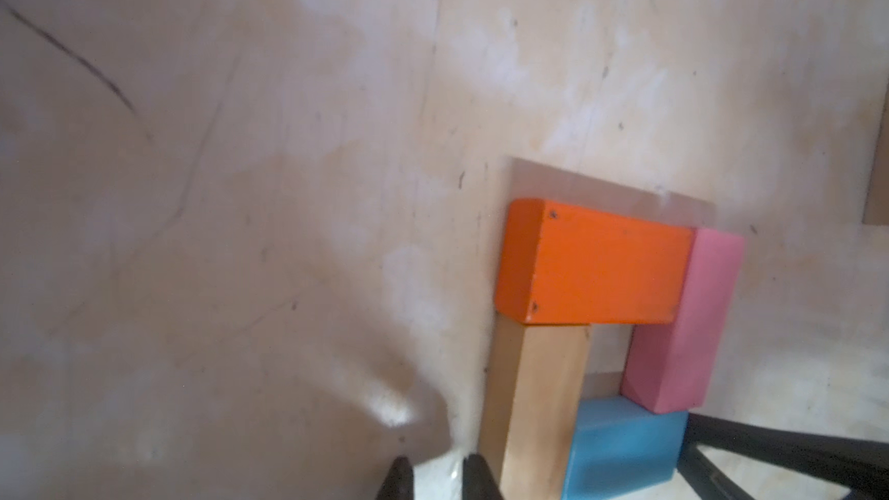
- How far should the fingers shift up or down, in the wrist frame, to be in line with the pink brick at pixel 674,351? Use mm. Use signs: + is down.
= -16
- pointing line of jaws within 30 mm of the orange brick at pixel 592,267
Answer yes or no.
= No.
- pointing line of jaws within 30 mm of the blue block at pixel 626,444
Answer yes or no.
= No.
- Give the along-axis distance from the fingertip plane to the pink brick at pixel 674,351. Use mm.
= 31
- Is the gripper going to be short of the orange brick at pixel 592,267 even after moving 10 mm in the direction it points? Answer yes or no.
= Yes.
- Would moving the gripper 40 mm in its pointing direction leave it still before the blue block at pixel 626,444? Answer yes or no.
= No.
